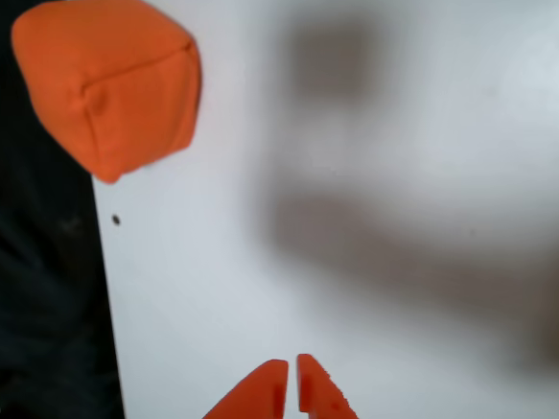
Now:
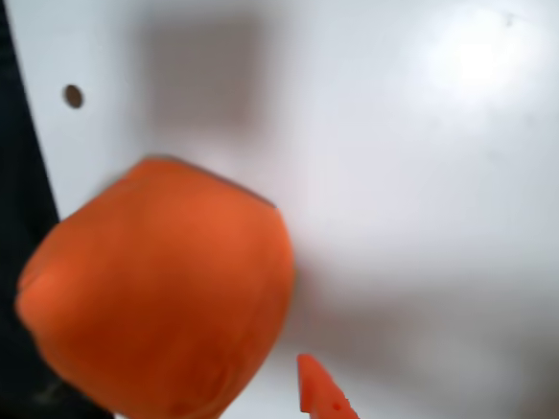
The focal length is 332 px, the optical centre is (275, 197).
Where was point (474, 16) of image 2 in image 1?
out of view
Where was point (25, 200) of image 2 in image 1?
hidden
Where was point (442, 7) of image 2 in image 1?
out of view
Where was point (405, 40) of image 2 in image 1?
out of view
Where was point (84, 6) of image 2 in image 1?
out of view
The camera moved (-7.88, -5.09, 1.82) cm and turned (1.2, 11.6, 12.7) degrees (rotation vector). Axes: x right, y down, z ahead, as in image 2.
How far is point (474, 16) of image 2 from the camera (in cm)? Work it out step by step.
Match in image 1: out of view, so can't triangulate
Estimated depth ≈ 8.8 cm
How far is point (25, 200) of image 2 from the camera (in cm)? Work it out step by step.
Match in image 1: hidden, so can't triangulate
Estimated depth ≈ 19.1 cm
